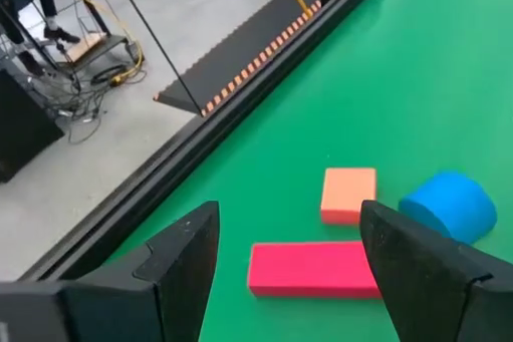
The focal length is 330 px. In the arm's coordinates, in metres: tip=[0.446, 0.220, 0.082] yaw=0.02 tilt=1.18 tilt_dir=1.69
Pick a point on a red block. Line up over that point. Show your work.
Red block: pixel (295, 270)
Going straight down, the gripper lands at: (318, 314)
Offset right in the picture ≈ -0.008 m
Offset up in the picture ≈ 0.016 m
Picture right, in the arm's axes = (cos(yaw), sin(yaw)) = (cos(0.02), sin(0.02)) = (1.000, 0.020)
Picture up, in the arm's axes = (-sin(yaw), cos(yaw)) = (-0.020, 1.000)
Move = offset right × picture right + offset up × picture up = -0.008 × (1.000, 0.020) + 0.016 × (-0.020, 1.000) = (-0.008, 0.016) m
Target = tip + move = (0.446, 0.220) + (-0.008, 0.016) = (0.438, 0.236) m
Length of the move = √((-0.008)² + 0.016²) = 0.018 m
Lined up before the move (within 0.02 m)? 0.018 < 0.02, so yes
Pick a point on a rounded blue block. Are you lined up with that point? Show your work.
Rounded blue block: pixel (450, 205)
Going straight down, the gripper lands at: (318, 314)
Offset right in the picture ≈ 0.073 m
Offset up in the picture ≈ 0.035 m
Picture right, in the arm's axes = (cos(yaw), sin(yaw)) = (cos(0.02), sin(0.02)) = (1.000, 0.020)
Picture up, in the arm's axes = (-sin(yaw), cos(yaw)) = (-0.020, 1.000)
Move = offset right × picture right + offset up × picture up = 0.073 × (1.000, 0.020) + 0.035 × (-0.020, 1.000) = (0.072, 0.036) m
Target = tip + move = (0.446, 0.220) + (0.072, 0.036) = (0.518, 0.256) m
Length of the move = √(0.072² + 0.036²) = 0.080 m
Lined up (within 0.02 m)? 0.080 ≥ 0.02, so no
